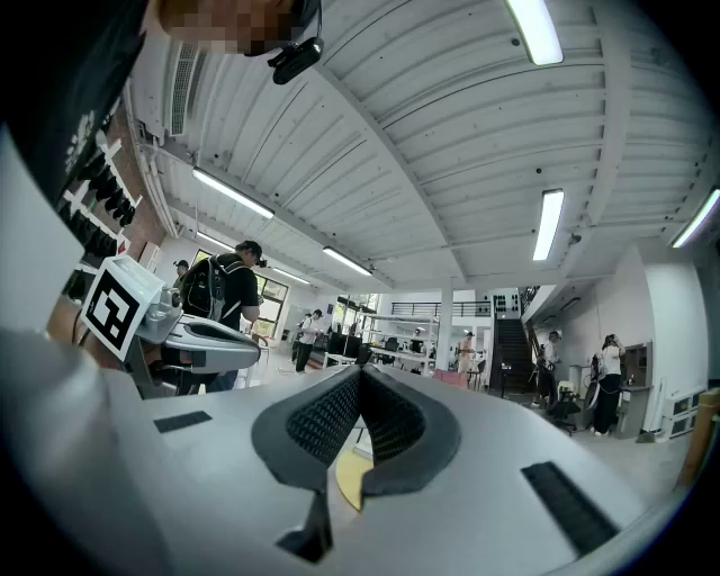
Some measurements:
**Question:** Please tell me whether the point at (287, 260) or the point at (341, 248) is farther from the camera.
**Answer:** That's the point at (287, 260).

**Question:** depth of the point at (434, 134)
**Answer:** Looks like 1.14 m.

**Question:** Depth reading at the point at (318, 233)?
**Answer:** Looks like 3.07 m.

